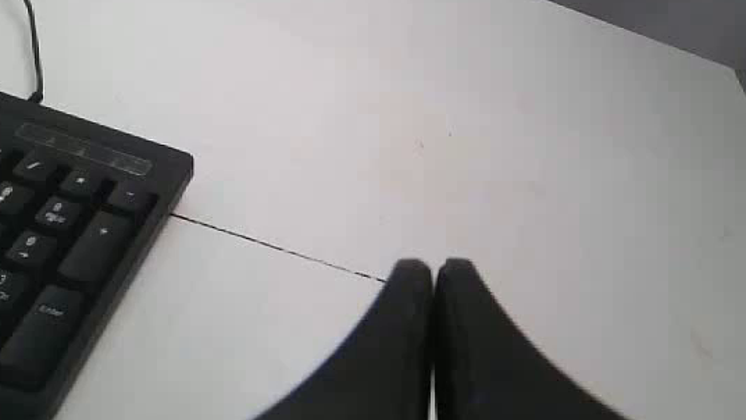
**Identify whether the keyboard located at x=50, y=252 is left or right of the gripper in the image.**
Hmm, left.

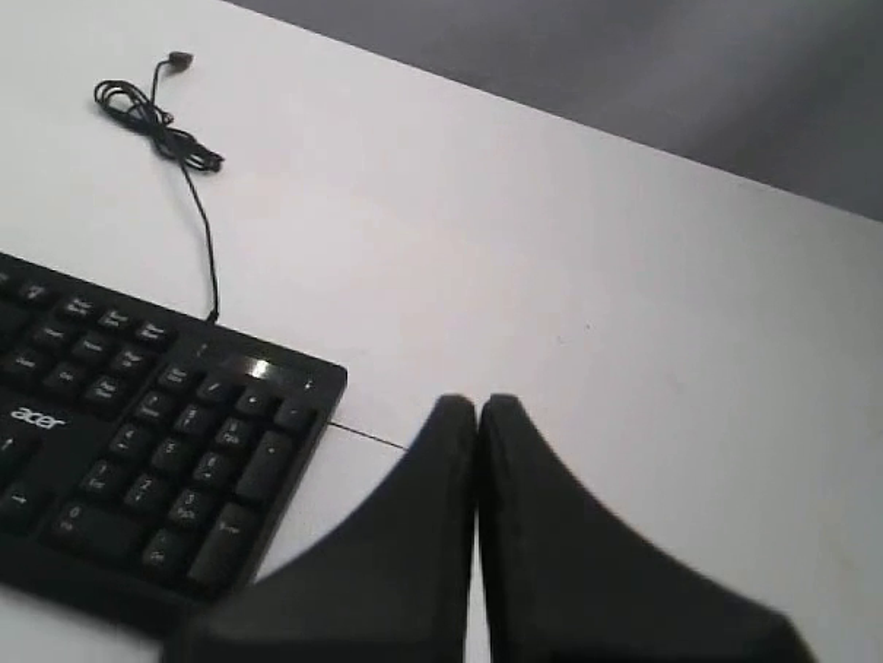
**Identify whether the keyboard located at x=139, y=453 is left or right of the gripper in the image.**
Hmm, left.

